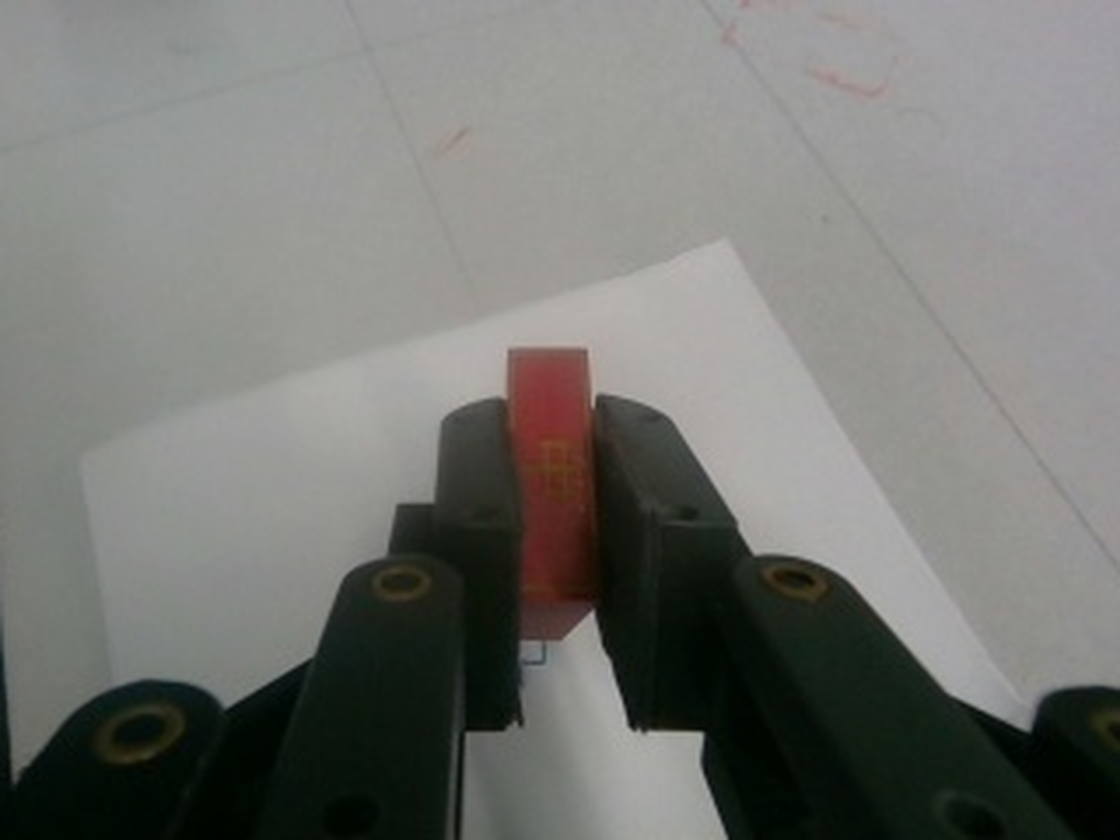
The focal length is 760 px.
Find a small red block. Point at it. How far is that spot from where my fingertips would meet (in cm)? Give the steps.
Where the fingertips would meet: pixel (541, 463), depth ≈ 11.2 cm
Small red block: pixel (551, 474), depth ≈ 9.6 cm
Ahead = object depth - fingertip depth = 9.6 - 11.2 = -1.6 cm
Right of the fingertips ≈ 0.0 cm
Down from the fingertips ≈ 0.0 cm
Total distance = √(ahead² + right² + down²) = √((-1.6)² + 0.0² + 0.0²) = 1.6 cm
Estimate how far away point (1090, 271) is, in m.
0.168
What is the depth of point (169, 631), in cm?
13.9
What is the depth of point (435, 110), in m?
0.195
